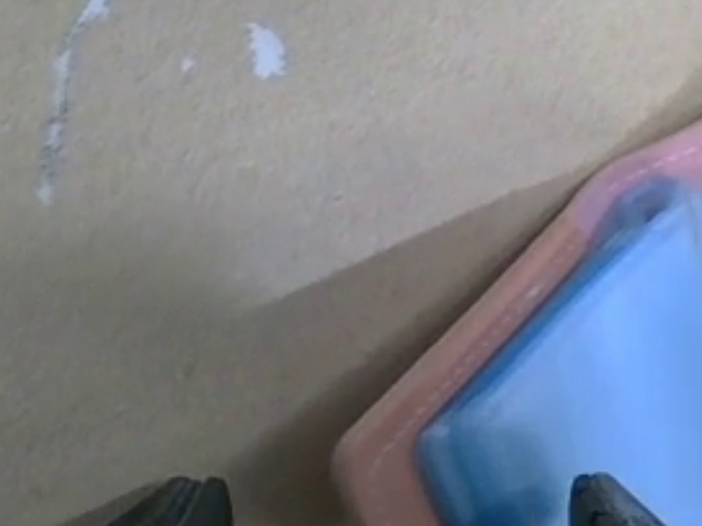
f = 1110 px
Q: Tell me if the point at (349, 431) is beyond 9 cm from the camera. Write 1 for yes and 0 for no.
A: 1
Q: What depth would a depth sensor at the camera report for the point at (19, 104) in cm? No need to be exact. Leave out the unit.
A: 13
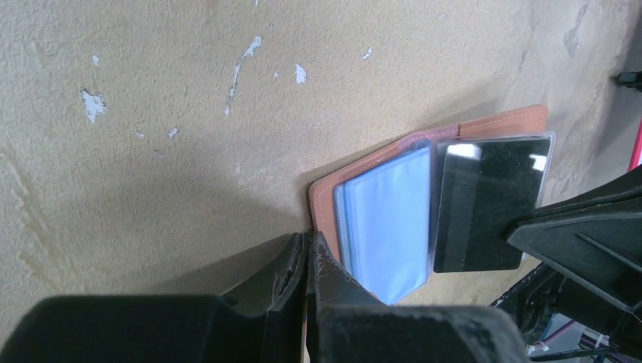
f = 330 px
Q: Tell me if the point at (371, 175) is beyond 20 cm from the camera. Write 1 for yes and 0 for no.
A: 0
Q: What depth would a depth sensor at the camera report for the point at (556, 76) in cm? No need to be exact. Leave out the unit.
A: 27
